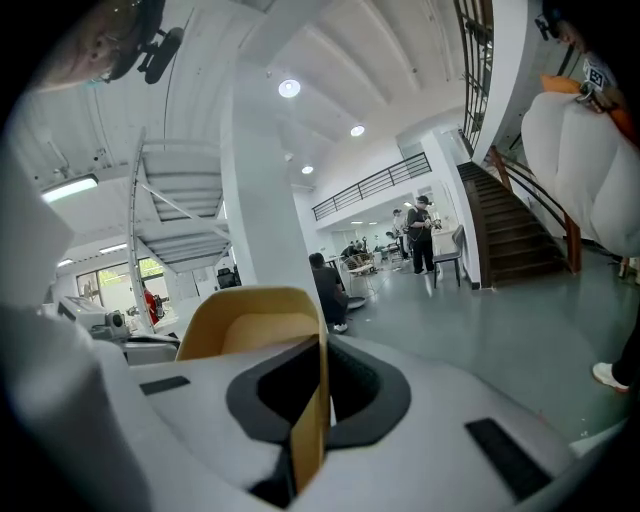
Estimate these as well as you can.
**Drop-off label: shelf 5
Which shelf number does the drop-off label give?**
The label gives shelf 5.

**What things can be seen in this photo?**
There are several people, a staircase, railings, a chair, ceiling lights, a white pillar and a yellowish object at the gripper.

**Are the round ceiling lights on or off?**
The round ceiling lights are on.

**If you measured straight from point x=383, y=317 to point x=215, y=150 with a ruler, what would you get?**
210 cm

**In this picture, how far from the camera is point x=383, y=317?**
163 cm

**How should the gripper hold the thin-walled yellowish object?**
Gently, by its thin edge

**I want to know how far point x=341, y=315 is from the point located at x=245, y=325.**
143 cm

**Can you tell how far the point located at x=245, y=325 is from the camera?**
14 cm

